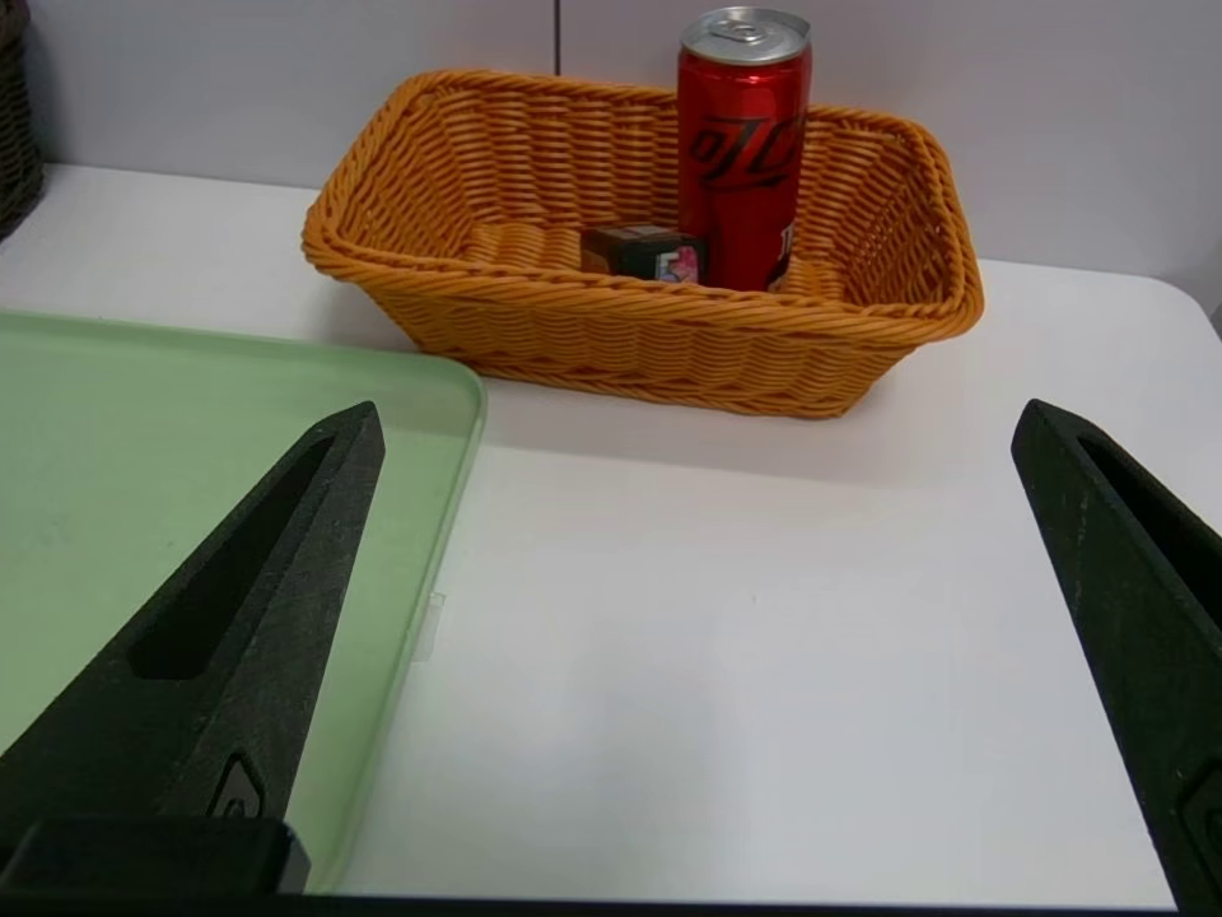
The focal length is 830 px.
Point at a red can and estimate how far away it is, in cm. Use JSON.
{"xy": [745, 46], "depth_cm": 33.1}
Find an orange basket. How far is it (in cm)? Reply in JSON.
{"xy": [500, 161], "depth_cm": 48.5}
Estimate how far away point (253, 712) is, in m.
0.08
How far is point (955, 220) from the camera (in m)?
0.38
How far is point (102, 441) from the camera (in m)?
0.38
